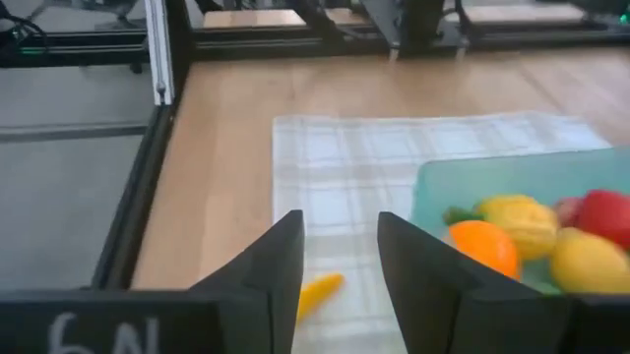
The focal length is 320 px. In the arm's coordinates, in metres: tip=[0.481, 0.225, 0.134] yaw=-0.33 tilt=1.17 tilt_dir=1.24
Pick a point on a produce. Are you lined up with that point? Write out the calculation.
Produce: at (482, 241)
Where the gripper would land if it went straight down: below the image
Error right in the image ≈ 0.098 m
Error up in the image ≈ 0.053 m
Image right, in the arm's axes = (cos(yaw), sin(yaw)) = (cos(-0.33), sin(-0.33)) = (0.946, -0.324)
Image up, in the arm's axes = (-sin(yaw), cos(yaw)) = (0.324, 0.946)
Move = error right × image right + error up × image up = 0.098 × (0.946, -0.324) + 0.053 × (0.324, 0.946) = (0.110, 0.018) m
Target = tip + move = (0.481, 0.225) + (0.110, 0.018) = (0.591, 0.243) m
Distance to move = √(0.110² + 0.018²) = 0.111 m
Lined up (within 0.02 m)? 0.111 ≥ 0.02, so no
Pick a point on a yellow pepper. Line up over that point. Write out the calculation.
Yellow pepper: at (526, 217)
Where the gripper would land if it went straight down: below the image
Error right in the image ≈ 0.142 m
Error up in the image ≈ 0.076 m
Image right, in the arm's axes = (cos(yaw), sin(yaw)) = (cos(-0.33), sin(-0.33)) = (0.946, -0.324)
Image up, in the arm's axes = (-sin(yaw), cos(yaw)) = (0.324, 0.946)
Move = error right × image right + error up × image up = 0.142 × (0.946, -0.324) + 0.076 × (0.324, 0.946) = (0.159, 0.026) m
Target = tip + move = (0.481, 0.225) + (0.159, 0.026) = (0.640, 0.251) m
Distance to move = √(0.159² + 0.026²) = 0.161 m
Lined up already (within 0.02 m)? 0.161 ≥ 0.02, so no
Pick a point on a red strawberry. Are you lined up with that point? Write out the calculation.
Red strawberry: at (604, 210)
Where the gripper would land if it went straight down: below the image
Error right in the image ≈ 0.199 m
Error up in the image ≈ 0.080 m
Image right, in the arm's axes = (cos(yaw), sin(yaw)) = (cos(-0.33), sin(-0.33)) = (0.946, -0.324)
Image up, in the arm's axes = (-sin(yaw), cos(yaw)) = (0.324, 0.946)
Move = error right × image right + error up × image up = 0.199 × (0.946, -0.324) + 0.080 × (0.324, 0.946) = (0.214, 0.011) m
Target = tip + move = (0.481, 0.225) + (0.214, 0.011) = (0.695, 0.236) m
Distance to move = √(0.214² + 0.011²) = 0.214 m
Lined up (within 0.02 m)? 0.214 ≥ 0.02, so no
